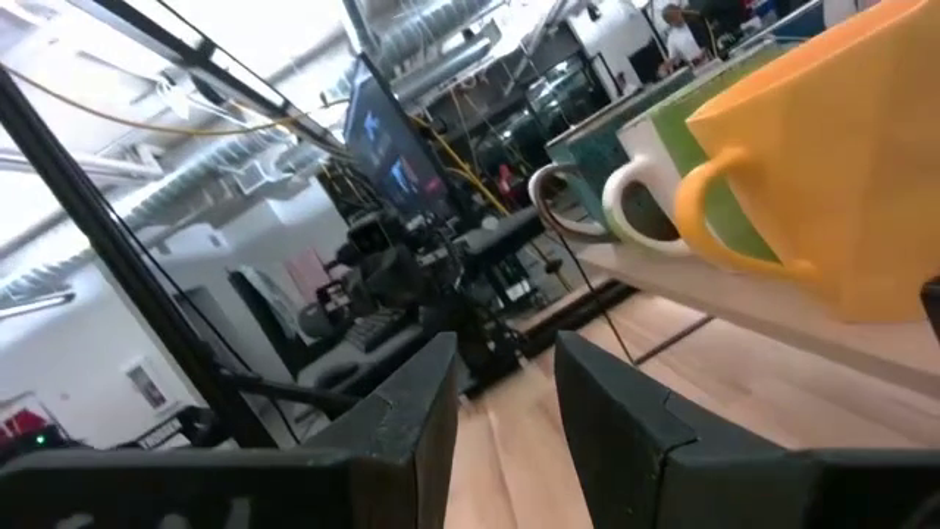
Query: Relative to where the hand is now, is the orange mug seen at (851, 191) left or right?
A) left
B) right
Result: B) right
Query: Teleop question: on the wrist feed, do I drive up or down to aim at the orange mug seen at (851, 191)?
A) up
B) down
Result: A) up
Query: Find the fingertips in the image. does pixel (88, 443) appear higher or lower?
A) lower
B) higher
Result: A) lower
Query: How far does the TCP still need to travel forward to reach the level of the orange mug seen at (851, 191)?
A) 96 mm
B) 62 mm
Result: B) 62 mm
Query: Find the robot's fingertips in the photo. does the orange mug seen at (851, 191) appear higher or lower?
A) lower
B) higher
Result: B) higher
